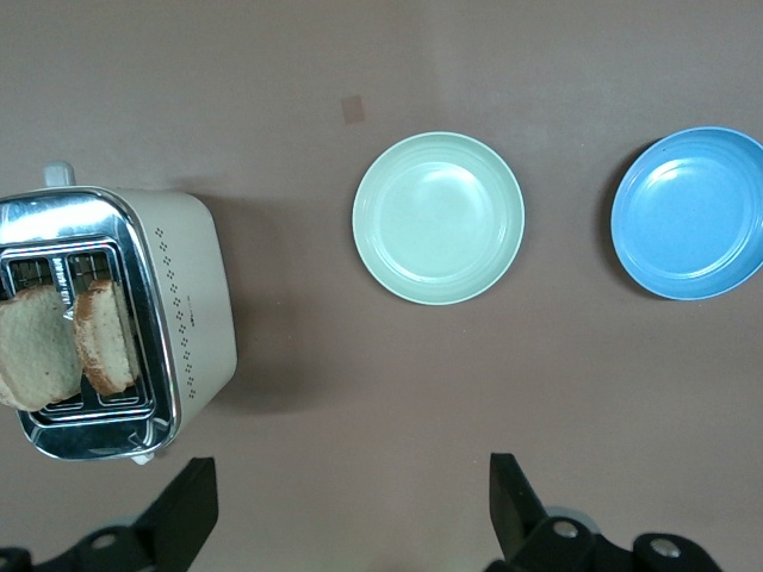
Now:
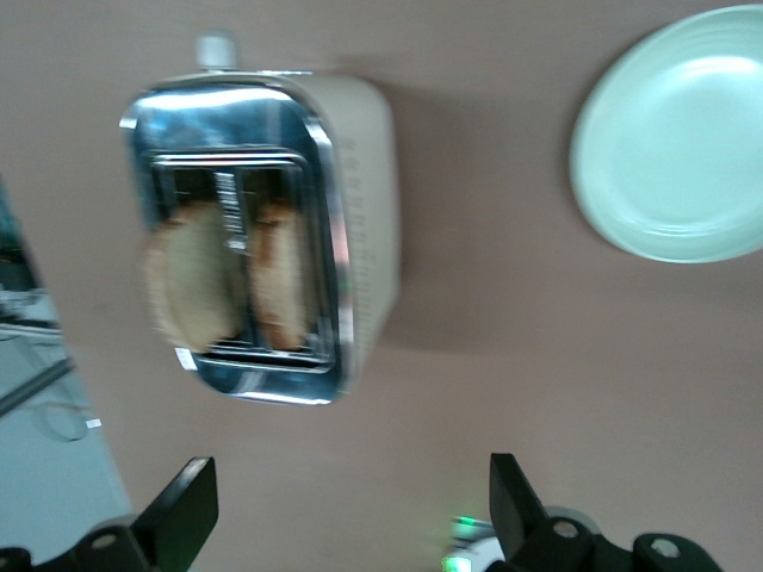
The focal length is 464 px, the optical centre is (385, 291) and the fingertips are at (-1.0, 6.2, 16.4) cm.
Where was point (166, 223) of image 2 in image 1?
[4, 301]
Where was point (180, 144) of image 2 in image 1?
[20, 240]
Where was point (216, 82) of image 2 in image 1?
[49, 194]
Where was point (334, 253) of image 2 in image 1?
[148, 312]
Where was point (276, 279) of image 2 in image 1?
[92, 329]
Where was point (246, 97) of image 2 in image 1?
[71, 201]
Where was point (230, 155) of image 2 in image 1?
[61, 245]
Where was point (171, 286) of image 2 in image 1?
[2, 350]
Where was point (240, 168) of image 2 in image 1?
[68, 254]
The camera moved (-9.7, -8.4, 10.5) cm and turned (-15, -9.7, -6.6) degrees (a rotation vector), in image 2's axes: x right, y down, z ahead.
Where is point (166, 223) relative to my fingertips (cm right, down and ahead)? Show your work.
Match in image 1: (4, 301)
Lens distortion: small
With the camera's turn undone = (4, 301) rotated by (15, 9.7, 6.6) degrees = (117, 146)
Disparity in y = 146 - 223 = -77 px
Pixels from centre = 146 - 291 = -145 px
Depth = (focal length × move down - pixels from centre × move ahead) / disparity = (464 × (-8.4) - (-145) × 10.5) / (-77) = (-3897.6 - (-1522.5)) / (-77) = -2375.1 / (-77) = 30.8 cm
Right of the camera = (x - centre x) × depth / focal length = (166 - 385) × 30.8 / 464 = -14.5 cm
Down from the camera = (y - centre y) × depth / focal length = (223 - 291) × 30.8 / 464 = -4.5 cm
Offset = (right, down, depth) - fingertips = (-14.5, -4.5, 30.8) - (-1.0, 6.2, 16.4) = (-13.5, -10.7, 14.4) cm
Between the fingers? no
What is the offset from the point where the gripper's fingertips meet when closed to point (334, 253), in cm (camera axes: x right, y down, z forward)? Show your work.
Match in image 1: (148, 312)
Lens distortion: small
With the camera's turn undone = (148, 312) rotated by (15, 9.7, 6.6) degrees = (241, 169)
Disparity in x = 241 - 334 = -93 px
Pixels from centre = 241 - 385 = -144 px
Depth = (focal length × move right - pixels from centre × move ahead) / disparity = (464 × (-9.7) - (-144) × 10.5) / (-93) = (-4500.8 - (-1512)) / (-93) = -2988.8 / (-93) = 32.1 cm
Right of the camera = (x - centre x) × depth / focal length = (334 - 385) × 32.1 / 464 = -3.5 cm
Down from the camera = (y - centre y) × depth / focal length = (253 - 291) × 32.1 / 464 = -2.6 cm
Offset = (right, down, depth) - fingertips = (-3.5, -2.6, 32.1) - (-1.0, 6.2, 16.4) = (-2.5, -8.8, 15.7) cm
Between the fingers? no
